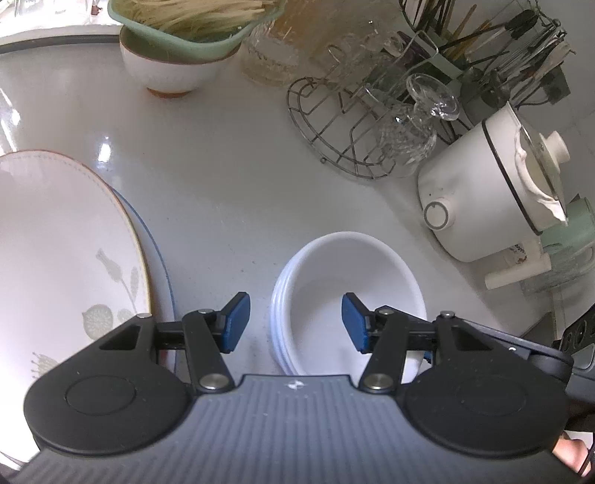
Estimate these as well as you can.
Between the spot at column 355, row 281 and the spot at column 249, row 131, the more distant from the lens is the spot at column 249, row 131.
The z-distance from the camera to the spot at column 400, row 33 is 28.3 cm.
The camera sees the spot at column 161, row 140 at a depth of 21.6 cm.
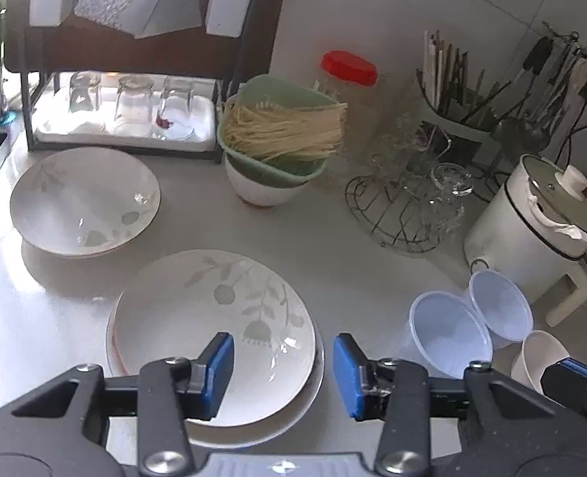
Between the spot at column 188, row 283 and the spot at column 484, row 4, the more distant from the lens is the spot at column 484, row 4.
The z-distance from the camera to the spot at column 258, row 328 is 40.6 cm.
The camera sees the spot at column 341, row 312 at a depth of 47.1 cm.
